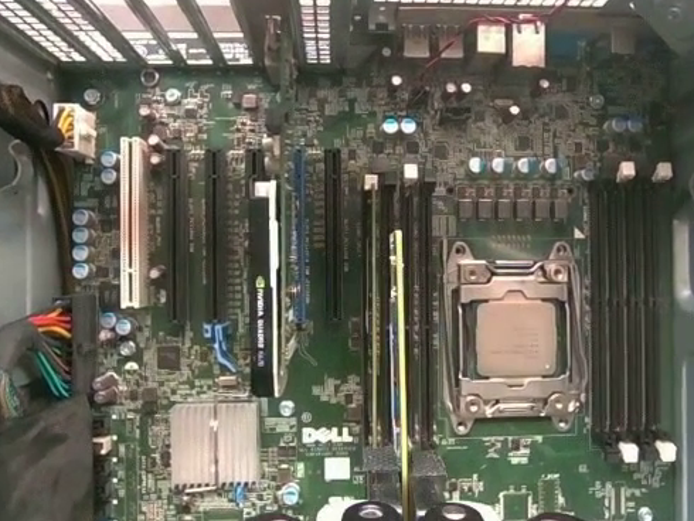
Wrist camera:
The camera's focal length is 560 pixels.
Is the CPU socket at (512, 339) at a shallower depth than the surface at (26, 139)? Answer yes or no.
no

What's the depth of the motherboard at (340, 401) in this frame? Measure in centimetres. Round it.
30 centimetres

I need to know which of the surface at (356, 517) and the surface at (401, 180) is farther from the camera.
the surface at (401, 180)

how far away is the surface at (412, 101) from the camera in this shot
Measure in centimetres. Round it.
30 centimetres

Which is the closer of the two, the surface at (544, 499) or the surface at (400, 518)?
the surface at (400, 518)

